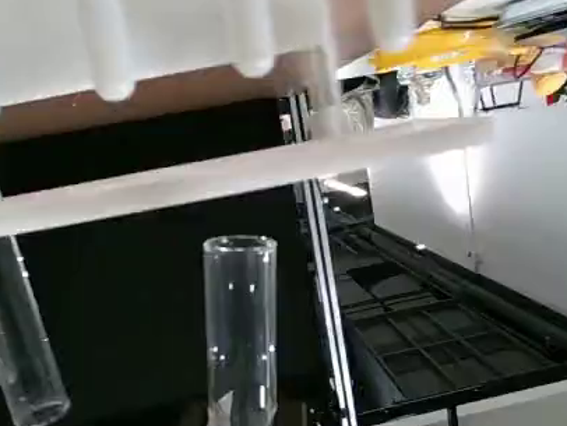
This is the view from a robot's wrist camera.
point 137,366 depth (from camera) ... 137 centimetres
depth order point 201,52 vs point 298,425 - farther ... point 201,52
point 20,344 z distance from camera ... 16 centimetres
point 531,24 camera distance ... 63 centimetres
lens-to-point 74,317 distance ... 134 centimetres
